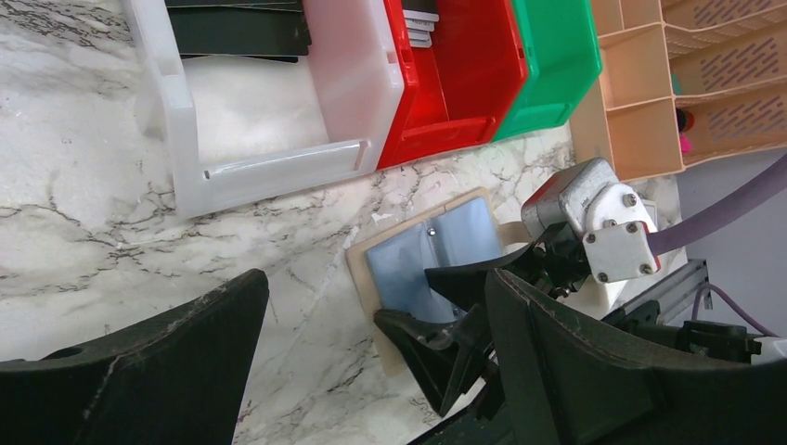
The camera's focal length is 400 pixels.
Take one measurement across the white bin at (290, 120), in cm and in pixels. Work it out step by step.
Real span ~ 14.3 cm
Edges: (136, 111), (402, 80)
Apparent span = sqrt((402 - 136)**2 + (111 - 80)**2) = 268 px
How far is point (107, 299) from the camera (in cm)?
20.0
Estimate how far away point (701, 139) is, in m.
0.604
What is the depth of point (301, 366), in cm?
25.9
